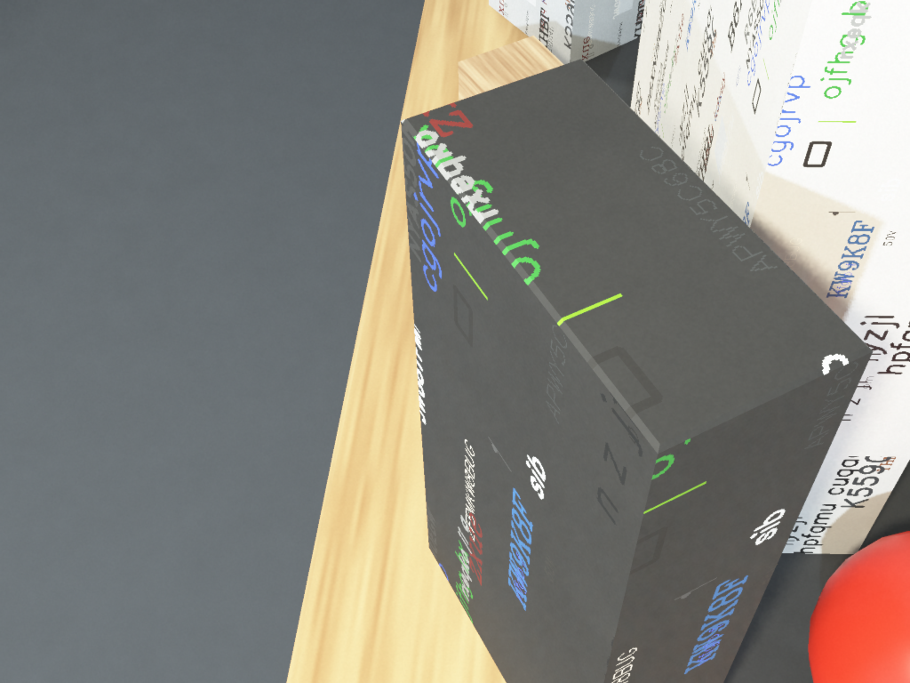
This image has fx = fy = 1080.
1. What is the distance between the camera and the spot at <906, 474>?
0.329 m
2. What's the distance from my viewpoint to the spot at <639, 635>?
0.200 m
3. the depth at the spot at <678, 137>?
0.293 m
